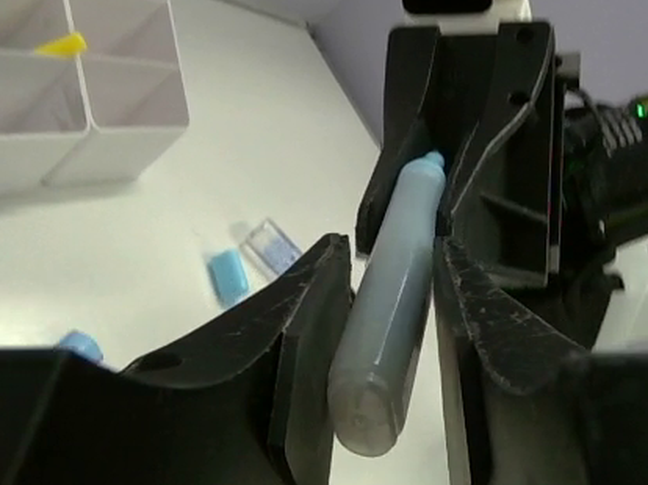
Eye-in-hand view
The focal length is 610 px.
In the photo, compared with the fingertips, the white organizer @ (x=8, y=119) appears higher.
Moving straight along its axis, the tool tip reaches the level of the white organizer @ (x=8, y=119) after 20.7 centimetres.
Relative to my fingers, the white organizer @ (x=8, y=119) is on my left.
